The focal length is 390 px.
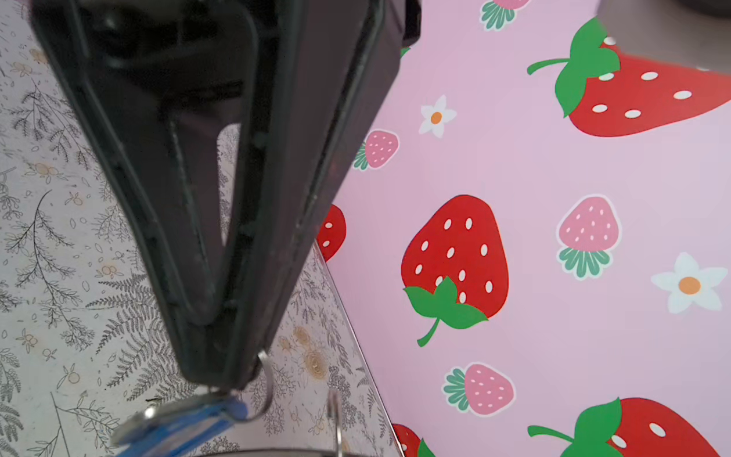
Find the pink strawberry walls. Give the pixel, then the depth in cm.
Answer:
(634,223), 49.5 cm

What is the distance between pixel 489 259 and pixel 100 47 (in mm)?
557

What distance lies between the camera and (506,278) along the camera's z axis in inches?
22.09

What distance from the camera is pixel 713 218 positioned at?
0.459 m

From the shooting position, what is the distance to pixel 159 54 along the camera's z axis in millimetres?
76

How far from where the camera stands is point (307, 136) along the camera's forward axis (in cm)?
6.9

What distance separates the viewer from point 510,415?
0.526 m

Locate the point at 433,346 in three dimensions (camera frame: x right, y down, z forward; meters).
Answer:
(0.103, 0.171, 0.596)

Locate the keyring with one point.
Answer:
(269, 388)

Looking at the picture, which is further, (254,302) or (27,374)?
(27,374)

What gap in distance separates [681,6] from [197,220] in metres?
0.099

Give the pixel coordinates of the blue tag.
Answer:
(176, 439)

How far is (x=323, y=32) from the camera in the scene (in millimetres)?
64

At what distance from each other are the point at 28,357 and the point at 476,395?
20.30 inches

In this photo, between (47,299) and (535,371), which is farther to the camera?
(535,371)

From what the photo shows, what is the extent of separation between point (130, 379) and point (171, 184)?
320 mm

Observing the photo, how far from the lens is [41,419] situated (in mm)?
262

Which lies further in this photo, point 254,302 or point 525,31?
point 525,31

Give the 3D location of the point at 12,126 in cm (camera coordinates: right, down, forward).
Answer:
(-35.6, -9.6, 37.9)

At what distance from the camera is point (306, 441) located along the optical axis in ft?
1.431
